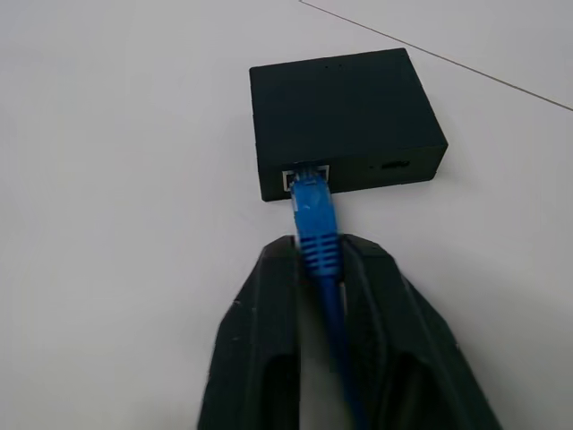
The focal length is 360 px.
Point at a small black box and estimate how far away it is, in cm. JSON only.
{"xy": [353, 116], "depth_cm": 10.7}
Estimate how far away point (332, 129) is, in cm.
10.5
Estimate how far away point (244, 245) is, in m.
0.108
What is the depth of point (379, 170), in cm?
10.7
